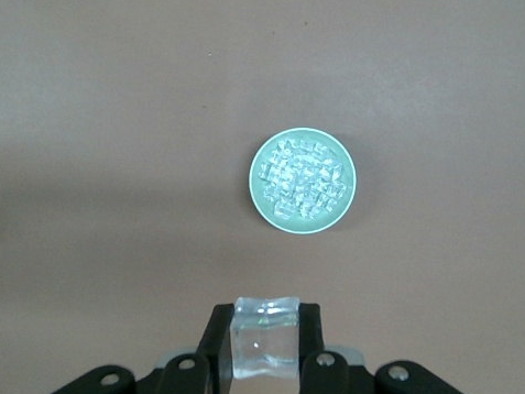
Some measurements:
Exceeds 10 in in width: the green bowl at column 297, row 225? Reply YES or NO.
NO
What's the depth of the green bowl at column 297, row 225 in this frame in inches? Tell me briefly.
It's 22.2 in away.
